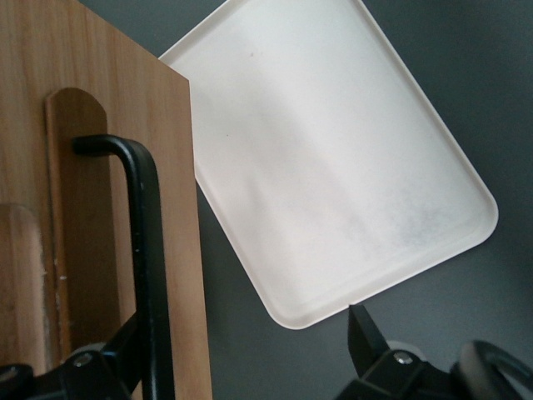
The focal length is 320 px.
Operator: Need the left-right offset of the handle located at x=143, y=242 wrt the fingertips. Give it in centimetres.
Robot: left: 3.9
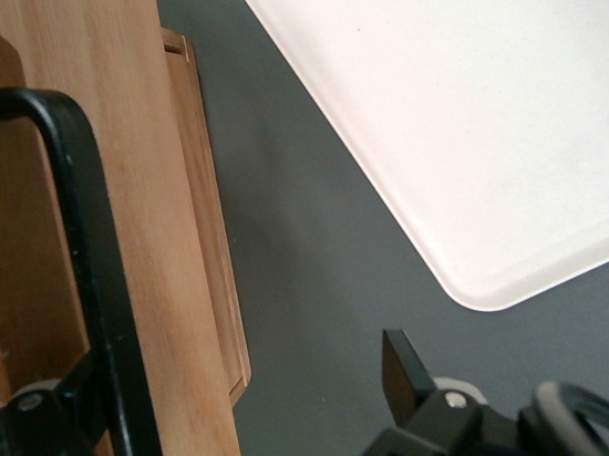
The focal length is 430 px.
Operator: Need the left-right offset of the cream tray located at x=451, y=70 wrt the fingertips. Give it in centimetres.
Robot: right: 14.0
